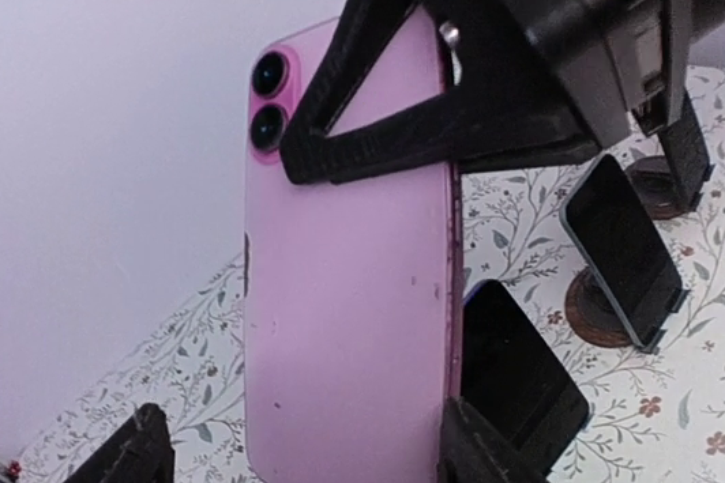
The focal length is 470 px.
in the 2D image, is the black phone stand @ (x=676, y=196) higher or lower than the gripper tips Higher.
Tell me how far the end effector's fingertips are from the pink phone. 4.3 centimetres.
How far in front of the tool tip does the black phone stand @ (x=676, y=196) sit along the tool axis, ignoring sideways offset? 25.5 centimetres.
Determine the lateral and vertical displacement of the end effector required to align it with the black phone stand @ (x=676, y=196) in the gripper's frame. 36.0 centimetres to the right / 6.7 centimetres down.
